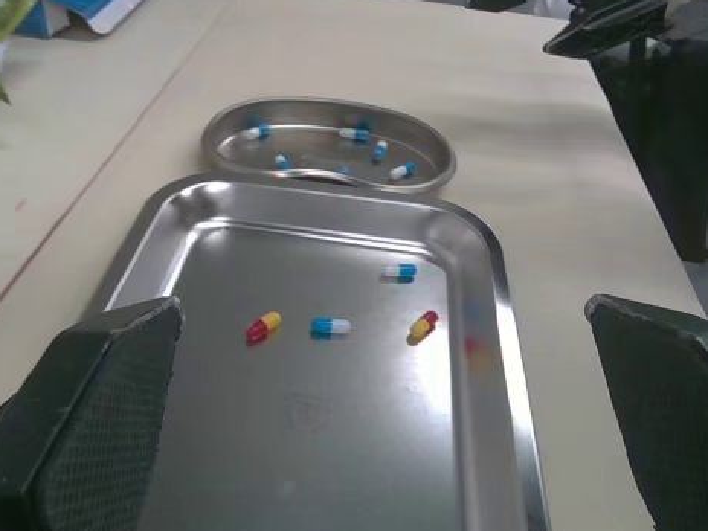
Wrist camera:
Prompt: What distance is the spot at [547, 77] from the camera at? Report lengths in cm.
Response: The spot at [547, 77] sits about 62 cm away.

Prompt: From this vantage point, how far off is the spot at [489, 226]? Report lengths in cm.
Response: I'd estimate 36 cm.

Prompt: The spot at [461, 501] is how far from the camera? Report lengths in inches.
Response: Maybe 10 in.

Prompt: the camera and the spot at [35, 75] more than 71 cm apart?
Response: no

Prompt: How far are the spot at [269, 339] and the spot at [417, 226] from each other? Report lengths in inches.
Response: I'd say 5 in.

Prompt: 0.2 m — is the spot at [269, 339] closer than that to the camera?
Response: no

